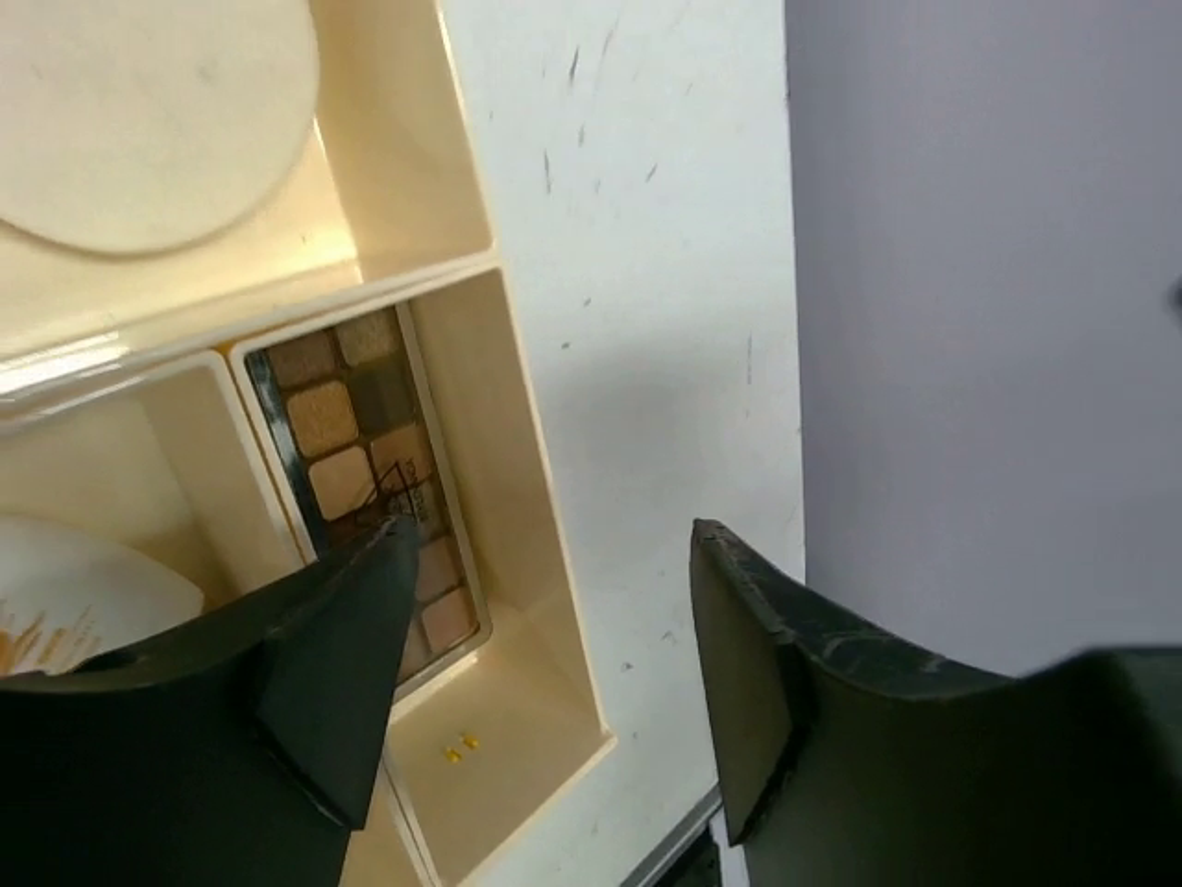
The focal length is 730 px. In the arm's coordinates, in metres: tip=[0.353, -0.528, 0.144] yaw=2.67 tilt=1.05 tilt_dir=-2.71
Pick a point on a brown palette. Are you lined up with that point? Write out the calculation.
Brown palette: at (361, 444)
Going straight down, the gripper lands at: (321, 475)
Offset right in the image: about 0.013 m
Offset up in the image: about 0.009 m
Image right, in the arm's axes = (cos(yaw), sin(yaw)) = (cos(2.67), sin(2.67)) = (-0.891, 0.454)
Image up, in the arm's axes = (-sin(yaw), cos(yaw)) = (-0.454, -0.891)
Move = offset right * image right + offset up * image up = 0.013 * (-0.891, 0.454) + 0.009 * (-0.454, -0.891) = (-0.016, -0.002) m
Target = tip + move = (0.353, -0.528) + (-0.016, -0.002) = (0.337, -0.530) m
Length of the move = sqrt((-0.016)^2 + (-0.002)^2) = 0.016 m
Lined up (within 0.02 m)? 0.016 < 0.02, so yes
